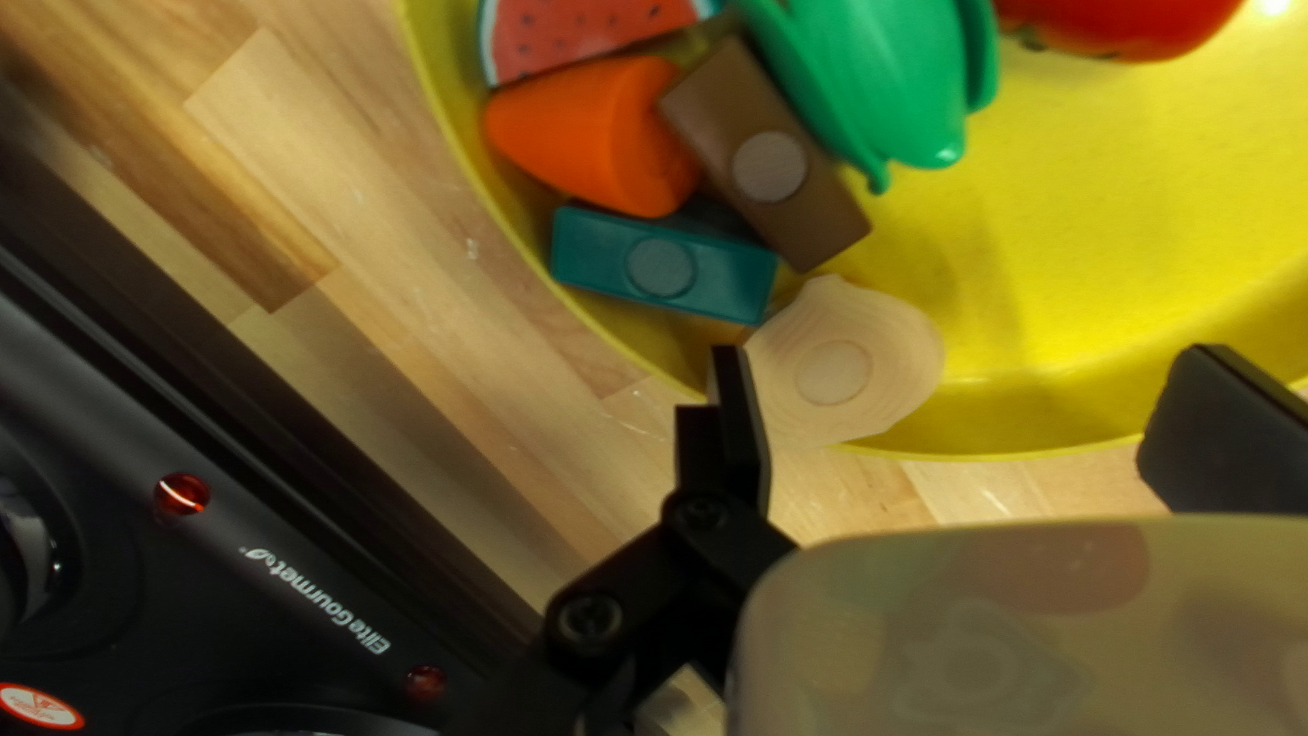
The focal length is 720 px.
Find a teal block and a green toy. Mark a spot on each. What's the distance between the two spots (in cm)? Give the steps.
Teal block: pixel (708, 277), depth ≈ 16.6 cm
Green toy: pixel (900, 81), depth ≈ 13.7 cm
Difference across the image ≈ 4.7 cm
Depth difference = 16.6 - 13.7 = 2.9 cm
Total distance = √(difference across the image² + depth difference²) = √(4.7² + 2.9²) = 5.5 cm
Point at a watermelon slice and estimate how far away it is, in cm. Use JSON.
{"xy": [573, 33], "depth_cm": 14.4}
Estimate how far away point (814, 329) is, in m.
0.17
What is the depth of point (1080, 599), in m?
0.07
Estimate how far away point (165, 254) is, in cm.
21.6
